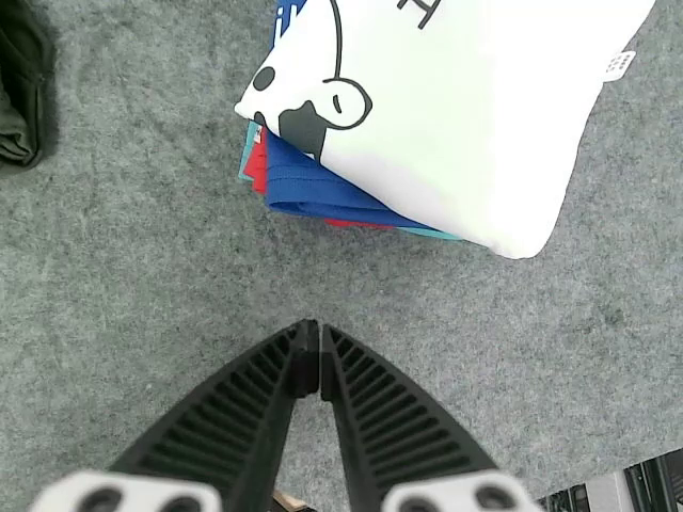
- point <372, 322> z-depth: 28.2 centimeters
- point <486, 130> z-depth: 20.4 centimeters
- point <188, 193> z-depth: 25.8 centimeters
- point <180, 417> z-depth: 8.8 centimeters
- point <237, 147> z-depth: 26.1 centimeters
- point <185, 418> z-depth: 8.8 centimeters
